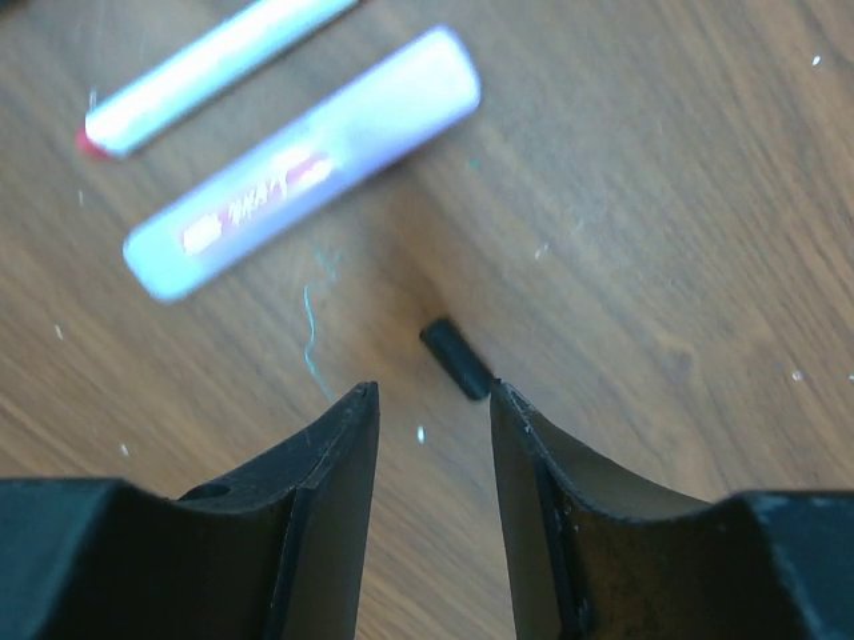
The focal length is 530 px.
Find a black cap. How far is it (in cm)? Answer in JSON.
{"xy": [458, 360], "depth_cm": 18.0}
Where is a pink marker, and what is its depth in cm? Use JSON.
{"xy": [304, 167], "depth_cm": 14.8}
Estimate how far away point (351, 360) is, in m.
0.18
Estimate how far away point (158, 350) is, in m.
0.18
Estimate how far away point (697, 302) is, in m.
0.18
